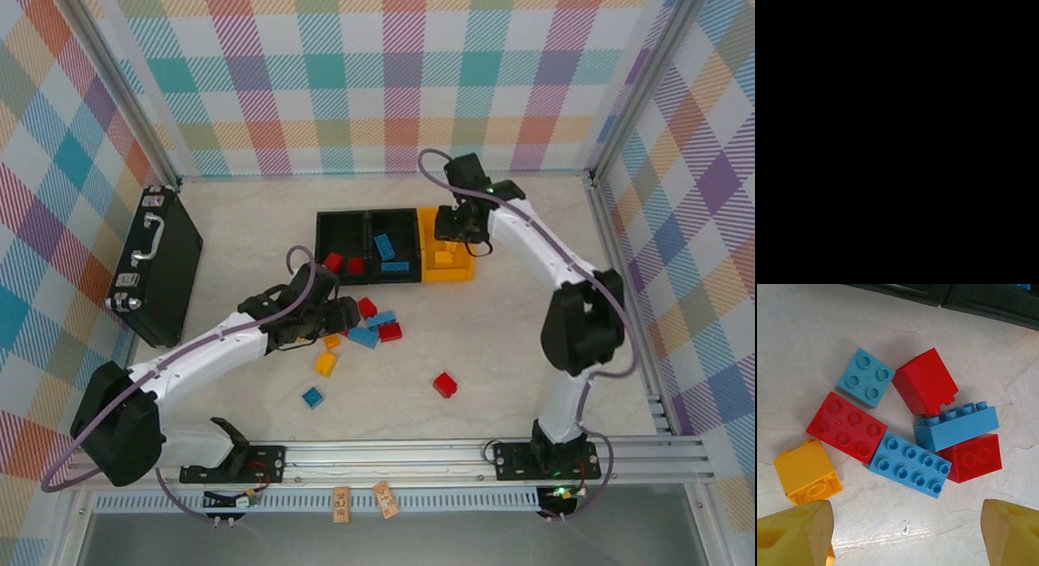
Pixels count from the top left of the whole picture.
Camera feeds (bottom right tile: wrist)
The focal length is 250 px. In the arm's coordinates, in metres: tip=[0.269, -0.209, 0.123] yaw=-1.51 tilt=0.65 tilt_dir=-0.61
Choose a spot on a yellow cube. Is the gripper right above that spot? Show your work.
Yellow cube: pixel (808, 473)
Where the gripper would land: (847, 471)
Error right in the image ≈ -0.030 m
Error up in the image ≈ 0.006 m
Image right, in the arm's axes = (cos(yaw), sin(yaw)) = (cos(-1.51), sin(-1.51)) = (0.061, -0.998)
Image up, in the arm's axes = (-sin(yaw), cos(yaw)) = (0.998, 0.061)
Move = error right × image right + error up × image up = -0.030 × (0.061, -0.998) + 0.006 × (0.998, 0.061) = (0.004, 0.030) m
Target = tip + move = (0.269, -0.209) + (0.004, 0.030) = (0.273, -0.179) m
Distance to move = √(0.004² + 0.030²) = 0.030 m
Lined up (within 0.02 m)? 0.030 ≥ 0.02, so no
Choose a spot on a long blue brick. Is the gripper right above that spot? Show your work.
Long blue brick: pixel (909, 465)
Where the gripper would land: (847, 471)
Error right in the image ≈ 0.043 m
Error up in the image ≈ 0.005 m
Image right, in the arm's axes = (cos(yaw), sin(yaw)) = (cos(-1.51), sin(-1.51)) = (0.061, -0.998)
Image up, in the arm's axes = (-sin(yaw), cos(yaw)) = (0.998, 0.061)
Move = error right × image right + error up × image up = 0.043 × (0.061, -0.998) + 0.005 × (0.998, 0.061) = (0.008, -0.043) m
Target = tip + move = (0.269, -0.209) + (0.008, -0.043) = (0.277, -0.252) m
Distance to move = √(0.008² + (-0.043)²) = 0.044 m
Lined up (within 0.02 m)? 0.044 ≥ 0.02, so no
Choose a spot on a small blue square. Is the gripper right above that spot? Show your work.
Small blue square: pixel (866, 377)
Where the gripper would land: (847, 471)
Error right in the image ≈ 0.008 m
Error up in the image ≈ 0.069 m
Image right, in the arm's axes = (cos(yaw), sin(yaw)) = (cos(-1.51), sin(-1.51)) = (0.061, -0.998)
Image up, in the arm's axes = (-sin(yaw), cos(yaw)) = (0.998, 0.061)
Move = error right × image right + error up × image up = 0.008 × (0.061, -0.998) + 0.069 × (0.998, 0.061) = (0.069, -0.004) m
Target = tip + move = (0.269, -0.209) + (0.069, -0.004) = (0.338, -0.213) m
Distance to move = √(0.069² + (-0.004)²) = 0.069 m
Lined up (within 0.02 m)? 0.069 ≥ 0.02, so no
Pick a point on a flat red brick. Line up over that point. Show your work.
Flat red brick: pixel (847, 427)
Where the gripper would land: (847, 471)
Error right in the image ≈ -0.004 m
Error up in the image ≈ 0.034 m
Image right, in the arm's axes = (cos(yaw), sin(yaw)) = (cos(-1.51), sin(-1.51)) = (0.061, -0.998)
Image up, in the arm's axes = (-sin(yaw), cos(yaw)) = (0.998, 0.061)
Move = error right × image right + error up × image up = -0.004 × (0.061, -0.998) + 0.034 × (0.998, 0.061) = (0.034, 0.006) m
Target = tip + move = (0.269, -0.209) + (0.034, 0.006) = (0.303, -0.203) m
Distance to move = √(0.034² + 0.006²) = 0.035 m
Lined up to begin with (within 0.02 m)? 0.035 ≥ 0.02, so no
